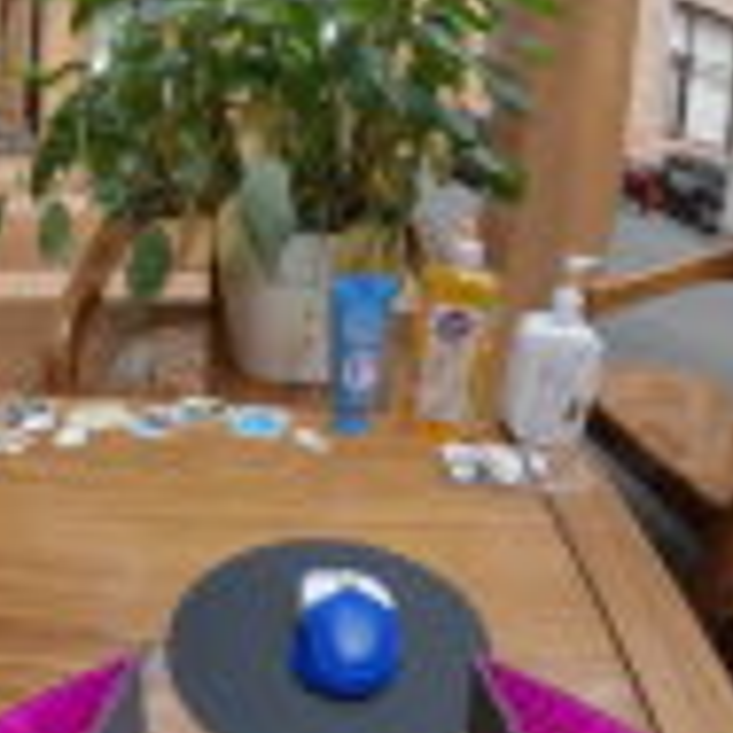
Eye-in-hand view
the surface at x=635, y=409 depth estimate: 123 cm.
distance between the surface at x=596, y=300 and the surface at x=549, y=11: 61 cm.
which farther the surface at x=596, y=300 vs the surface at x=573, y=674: The surface at x=596, y=300.
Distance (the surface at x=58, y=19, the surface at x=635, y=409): 471 cm.
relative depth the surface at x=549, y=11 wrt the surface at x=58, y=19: -310 cm.
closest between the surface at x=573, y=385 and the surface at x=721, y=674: The surface at x=721, y=674.
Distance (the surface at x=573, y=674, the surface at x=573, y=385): 33 cm.
